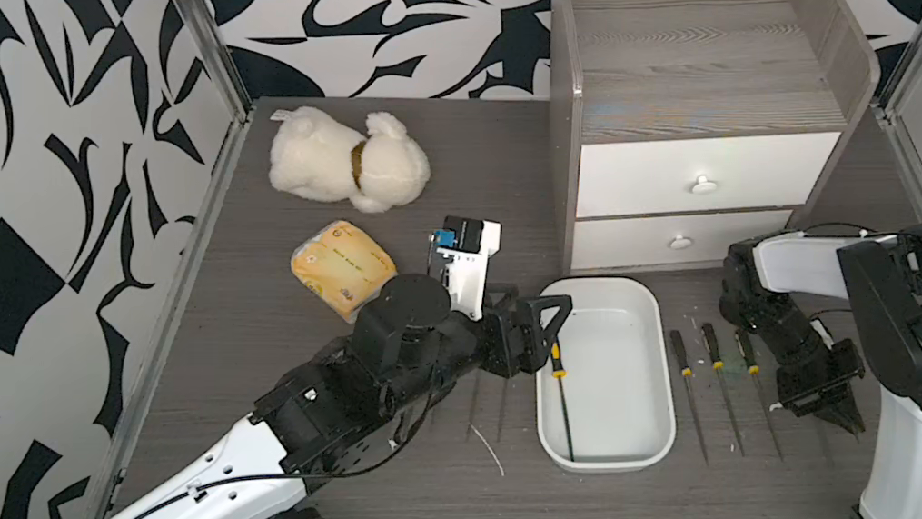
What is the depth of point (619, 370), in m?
0.92
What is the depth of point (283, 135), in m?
1.01
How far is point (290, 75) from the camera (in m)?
1.22
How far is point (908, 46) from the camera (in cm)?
118.3
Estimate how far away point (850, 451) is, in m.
0.86
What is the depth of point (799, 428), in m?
0.87
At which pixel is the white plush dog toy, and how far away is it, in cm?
(314, 156), 99.9 cm
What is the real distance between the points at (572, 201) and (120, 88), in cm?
63.9
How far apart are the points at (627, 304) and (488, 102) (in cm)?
48.1
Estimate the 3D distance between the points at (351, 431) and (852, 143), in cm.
61.2
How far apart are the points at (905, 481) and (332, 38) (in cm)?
101.3
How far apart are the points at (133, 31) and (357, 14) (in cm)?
32.5
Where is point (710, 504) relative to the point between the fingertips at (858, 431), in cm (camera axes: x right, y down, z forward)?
-18.4, 7.9, -1.9
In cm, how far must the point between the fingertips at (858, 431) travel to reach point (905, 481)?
24.3
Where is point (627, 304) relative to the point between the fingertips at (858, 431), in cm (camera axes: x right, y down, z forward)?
-26.8, -13.4, 10.1
